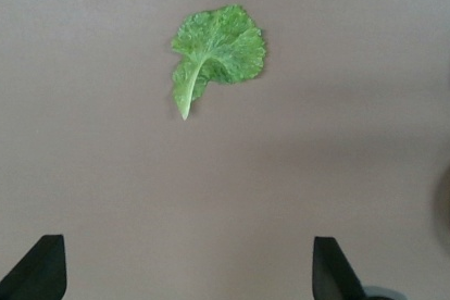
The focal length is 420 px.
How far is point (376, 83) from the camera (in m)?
0.613
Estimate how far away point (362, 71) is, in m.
0.610
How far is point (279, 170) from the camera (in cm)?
63.3
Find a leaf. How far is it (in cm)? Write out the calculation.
Pixel: (220, 42)
Endpoints: (172, 76), (256, 26)
Span in pixels = sqrt((256 - 172)**2 + (76 - 26)**2) = 98 px
True span ~ 13.9 cm
Depth = focal length * true span / span in pixels = 420 * 13.9 / 98 = 59.6 cm
